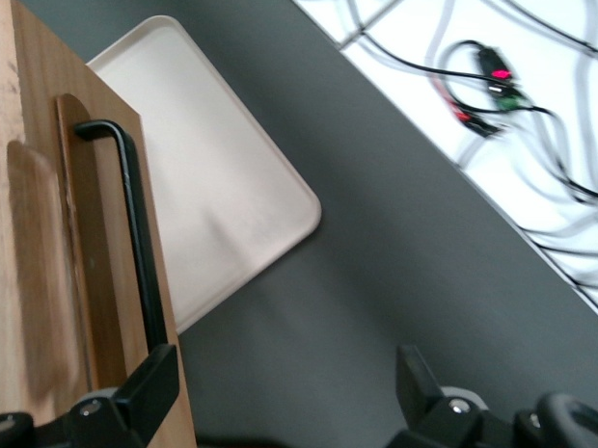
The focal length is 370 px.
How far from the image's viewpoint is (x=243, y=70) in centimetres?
51.9

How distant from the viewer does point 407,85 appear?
503 millimetres

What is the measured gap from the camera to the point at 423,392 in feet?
0.341

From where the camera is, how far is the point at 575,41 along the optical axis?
1.587 ft

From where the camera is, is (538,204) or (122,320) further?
(538,204)

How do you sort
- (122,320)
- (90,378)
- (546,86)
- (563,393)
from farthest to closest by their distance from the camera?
(546,86), (563,393), (122,320), (90,378)

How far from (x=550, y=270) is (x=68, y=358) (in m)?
0.491

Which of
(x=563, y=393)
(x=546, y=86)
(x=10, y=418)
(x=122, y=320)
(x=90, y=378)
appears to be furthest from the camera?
(x=546, y=86)

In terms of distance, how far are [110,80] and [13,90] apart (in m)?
0.384

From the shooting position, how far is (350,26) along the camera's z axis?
523 mm

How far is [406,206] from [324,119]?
0.519 feet

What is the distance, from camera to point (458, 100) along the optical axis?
49.2 centimetres

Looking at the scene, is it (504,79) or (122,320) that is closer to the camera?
(122,320)

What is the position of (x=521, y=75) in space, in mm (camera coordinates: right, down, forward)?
(297, -198, 486)

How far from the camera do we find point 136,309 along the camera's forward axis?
0.734 ft

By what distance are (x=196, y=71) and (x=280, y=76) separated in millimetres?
120

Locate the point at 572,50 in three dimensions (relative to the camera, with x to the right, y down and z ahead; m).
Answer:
(0.363, -0.231, 0.482)

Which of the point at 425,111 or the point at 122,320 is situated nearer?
the point at 122,320

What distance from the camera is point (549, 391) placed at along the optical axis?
1.375ft

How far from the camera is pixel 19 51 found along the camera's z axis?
8.11 inches

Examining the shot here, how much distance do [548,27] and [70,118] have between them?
0.579 meters

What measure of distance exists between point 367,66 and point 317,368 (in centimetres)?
40.6

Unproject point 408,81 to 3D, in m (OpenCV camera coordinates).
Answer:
(0.150, -0.196, 0.504)
